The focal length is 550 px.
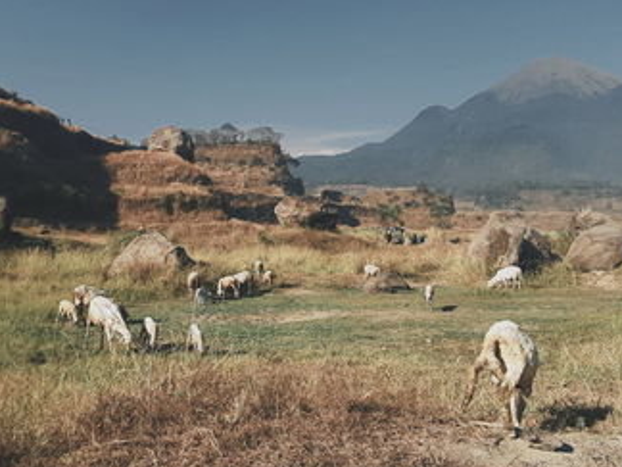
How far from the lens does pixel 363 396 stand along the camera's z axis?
166 inches

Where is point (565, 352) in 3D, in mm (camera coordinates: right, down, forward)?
(3027, 1422, 6891)

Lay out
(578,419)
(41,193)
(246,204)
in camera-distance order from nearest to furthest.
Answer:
(578,419) → (41,193) → (246,204)

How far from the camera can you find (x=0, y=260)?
51.9 feet

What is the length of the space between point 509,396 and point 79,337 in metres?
6.41

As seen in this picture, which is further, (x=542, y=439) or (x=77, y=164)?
(x=77, y=164)

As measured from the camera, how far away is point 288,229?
3573 centimetres

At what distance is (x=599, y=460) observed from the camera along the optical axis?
3.44 meters

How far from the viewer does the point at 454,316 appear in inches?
441

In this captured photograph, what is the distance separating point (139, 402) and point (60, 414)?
529mm

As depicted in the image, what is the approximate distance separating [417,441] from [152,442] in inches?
66.6

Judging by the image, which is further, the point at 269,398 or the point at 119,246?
the point at 119,246

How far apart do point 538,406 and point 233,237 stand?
28.1m

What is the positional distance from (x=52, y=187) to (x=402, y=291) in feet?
106

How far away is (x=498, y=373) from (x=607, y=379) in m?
2.36

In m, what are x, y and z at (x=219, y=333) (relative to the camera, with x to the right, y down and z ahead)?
(-1.51, 1.62, 8.85)

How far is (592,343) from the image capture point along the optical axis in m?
7.63

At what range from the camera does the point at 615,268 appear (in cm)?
1881

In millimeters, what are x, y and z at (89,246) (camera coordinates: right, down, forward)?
(-9947, 601, 23694)

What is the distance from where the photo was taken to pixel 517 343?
12.4ft

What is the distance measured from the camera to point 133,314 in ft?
38.3

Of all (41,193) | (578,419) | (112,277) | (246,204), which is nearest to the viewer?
(578,419)

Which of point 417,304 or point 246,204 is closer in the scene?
point 417,304
